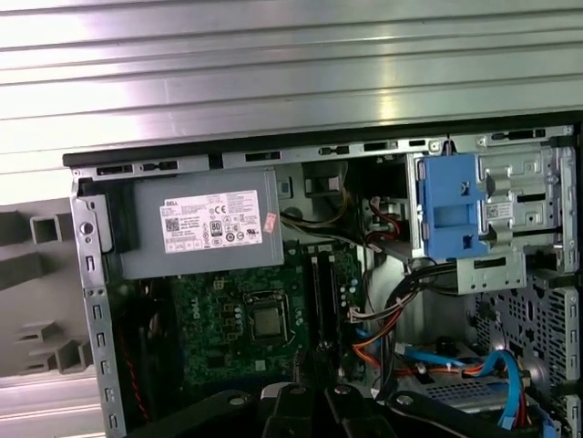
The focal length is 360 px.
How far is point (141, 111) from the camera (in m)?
0.429
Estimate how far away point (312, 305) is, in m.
0.438
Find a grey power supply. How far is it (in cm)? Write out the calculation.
Location: (205, 221)
Endpoints: (137, 228), (278, 214)
Span in pixels = sqrt((278 - 137)^2 + (228 - 214)^2) = 142 px
Real span: about 11.2 cm
Distance from the camera = focal length * real span / span in pixels = 360 * 11.2 / 142 = 28.4 cm
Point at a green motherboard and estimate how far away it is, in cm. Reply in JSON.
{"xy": [241, 317], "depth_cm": 43.9}
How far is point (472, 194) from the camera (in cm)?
28.6
